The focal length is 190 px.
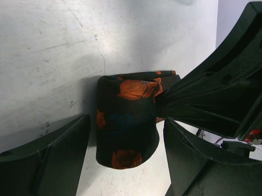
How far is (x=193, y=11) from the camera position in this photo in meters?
0.363

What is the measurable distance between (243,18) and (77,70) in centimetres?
12.9

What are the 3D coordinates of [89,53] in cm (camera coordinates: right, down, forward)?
(-3.3, -3.6, 14.8)

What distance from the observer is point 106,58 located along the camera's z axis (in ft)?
0.542

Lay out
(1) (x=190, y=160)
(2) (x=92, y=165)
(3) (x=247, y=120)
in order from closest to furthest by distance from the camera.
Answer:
(1) (x=190, y=160) → (3) (x=247, y=120) → (2) (x=92, y=165)

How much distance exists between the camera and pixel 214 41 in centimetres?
59.2

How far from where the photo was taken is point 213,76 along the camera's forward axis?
0.470 ft

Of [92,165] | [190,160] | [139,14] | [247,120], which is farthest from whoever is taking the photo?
[139,14]

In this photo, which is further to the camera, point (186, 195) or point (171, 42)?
point (171, 42)

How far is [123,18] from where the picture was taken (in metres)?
0.179

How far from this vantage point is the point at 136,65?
210 millimetres

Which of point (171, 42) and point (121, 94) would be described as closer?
point (121, 94)

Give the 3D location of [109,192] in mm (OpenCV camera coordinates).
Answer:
(-23, 101, 195)

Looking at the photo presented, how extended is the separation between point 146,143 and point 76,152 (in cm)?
5.2

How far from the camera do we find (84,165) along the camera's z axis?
0.159m

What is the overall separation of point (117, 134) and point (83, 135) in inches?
1.00

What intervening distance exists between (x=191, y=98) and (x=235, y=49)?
0.051 m

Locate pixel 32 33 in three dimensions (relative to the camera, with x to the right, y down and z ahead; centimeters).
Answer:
(-5.8, -3.8, 10.8)

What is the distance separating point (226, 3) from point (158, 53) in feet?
1.655

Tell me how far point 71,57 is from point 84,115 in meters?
0.045

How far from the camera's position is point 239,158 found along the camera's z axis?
0.069 m

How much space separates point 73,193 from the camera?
0.113m

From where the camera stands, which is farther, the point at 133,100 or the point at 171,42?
the point at 171,42
